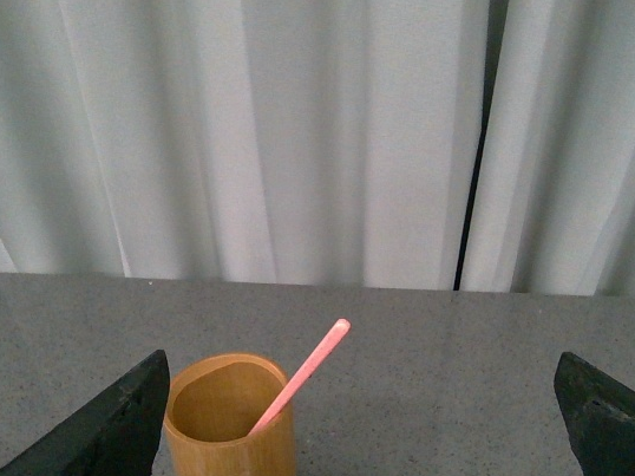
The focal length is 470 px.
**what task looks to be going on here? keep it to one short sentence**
It looks like a pink stick is being put into or taken out of a cup.

**Please estimate how far pixel (613, 210) lies from the holder at (233, 454). A rough figure will do.**
About 20 inches.

**For this image, determine the depth of pixel (479, 398). A rough figure will do.**
About 18 inches.

**From the camera, how far is the chopstick at (305, 375)? A rough figure will do.**
About 10 inches.

**Estimate the distance between the camera and the holder at (233, 454). A rough figure will do.**
About 10 inches.

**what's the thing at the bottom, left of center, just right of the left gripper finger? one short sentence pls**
It's an orange-brown cup.

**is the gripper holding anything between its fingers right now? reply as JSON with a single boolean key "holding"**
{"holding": false}

